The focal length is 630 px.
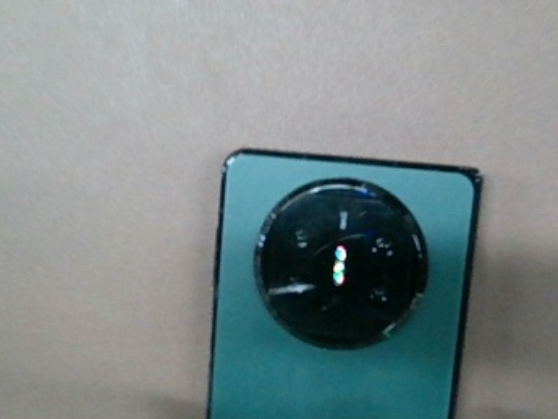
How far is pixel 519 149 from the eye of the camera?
17.1 centimetres

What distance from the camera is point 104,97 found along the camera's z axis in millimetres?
190

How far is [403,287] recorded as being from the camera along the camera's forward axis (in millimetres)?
162

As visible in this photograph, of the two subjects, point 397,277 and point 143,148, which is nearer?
point 397,277

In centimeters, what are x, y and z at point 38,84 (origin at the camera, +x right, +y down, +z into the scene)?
(-7.2, -3.8, 19.3)

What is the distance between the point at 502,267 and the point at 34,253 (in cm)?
14.1

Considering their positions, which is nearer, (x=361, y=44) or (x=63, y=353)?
(x=361, y=44)

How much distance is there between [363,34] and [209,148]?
0.180ft

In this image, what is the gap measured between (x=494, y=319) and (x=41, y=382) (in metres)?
0.141

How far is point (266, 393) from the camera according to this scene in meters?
0.176

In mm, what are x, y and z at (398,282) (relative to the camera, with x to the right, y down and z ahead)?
(31, 19, 162)

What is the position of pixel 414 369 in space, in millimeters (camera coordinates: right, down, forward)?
(37, 44, 168)

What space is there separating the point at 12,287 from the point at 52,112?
0.056 metres

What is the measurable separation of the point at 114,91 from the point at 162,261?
5.3cm

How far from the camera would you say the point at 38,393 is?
20.1 cm

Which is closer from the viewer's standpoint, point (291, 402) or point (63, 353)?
point (291, 402)

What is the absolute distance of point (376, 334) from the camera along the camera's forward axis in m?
0.164

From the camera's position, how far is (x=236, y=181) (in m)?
0.172

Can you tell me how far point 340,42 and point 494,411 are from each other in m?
0.115

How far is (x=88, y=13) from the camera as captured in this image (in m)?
0.189

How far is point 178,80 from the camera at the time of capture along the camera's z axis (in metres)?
0.186
